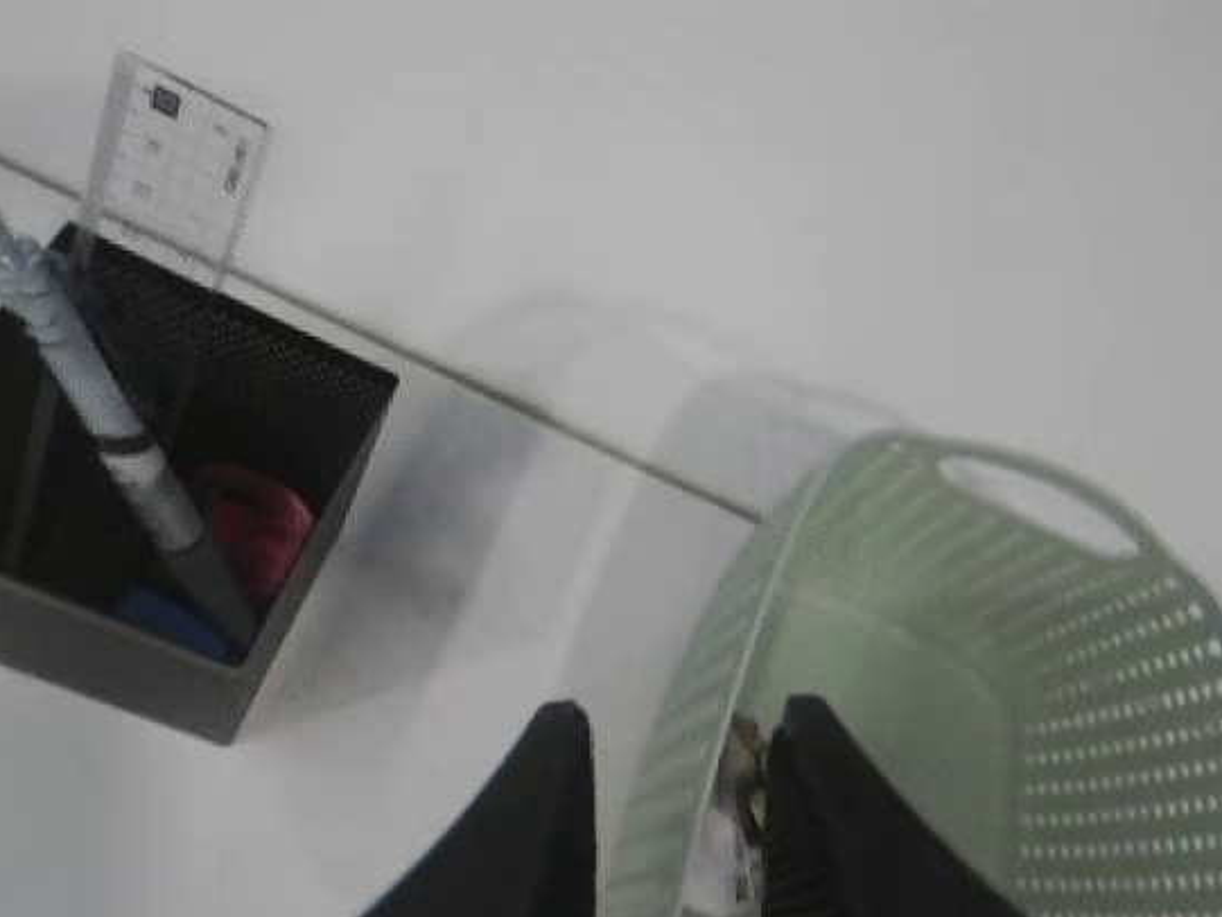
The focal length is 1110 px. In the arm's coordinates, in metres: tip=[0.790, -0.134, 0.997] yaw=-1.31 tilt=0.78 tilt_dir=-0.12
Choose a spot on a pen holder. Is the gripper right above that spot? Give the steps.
Pen holder: at (21, 599)
Spot straight below the gripper: (396, 791)
Offset right in the picture ≈ -0.082 m
Offset up in the picture ≈ 0.032 m
Picture right, in the arm's axes = (cos(yaw), sin(yaw)) = (cos(-1.31), sin(-1.31)) = (0.258, -0.966)
Picture up, in the arm's axes = (-sin(yaw), cos(yaw)) = (0.966, 0.258)
Move = offset right × picture right + offset up × picture up = -0.082 × (0.258, -0.966) + 0.032 × (0.966, 0.258) = (0.010, 0.087) m
Goal = tip + move = (0.790, -0.134) + (0.010, 0.087) = (0.800, -0.047) m
Distance to move = √(0.010² + 0.087²) = 0.088 m
Lined up (within 0.02 m)? 0.088 ≥ 0.02, so no
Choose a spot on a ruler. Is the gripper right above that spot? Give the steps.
Ruler: at (177, 170)
Spot straight below the gripper: (396, 791)
Offset right in the picture ≈ -0.064 m
Offset up in the picture ≈ 0.112 m
Picture right, in the arm's axes = (cos(yaw), sin(yaw)) = (cos(-1.31), sin(-1.31)) = (0.258, -0.966)
Picture up, in the arm's axes = (-sin(yaw), cos(yaw)) = (0.966, 0.258)
Move = offset right × picture right + offset up × picture up = -0.064 × (0.258, -0.966) + 0.112 × (0.966, 0.258) = (0.092, 0.091) m
Goal = tip + move = (0.790, -0.134) + (0.092, 0.091) = (0.882, -0.043) m
Distance to move = √(0.092² + 0.091²) = 0.129 m
Lined up (within 0.02 m)? 0.129 ≥ 0.02, so no
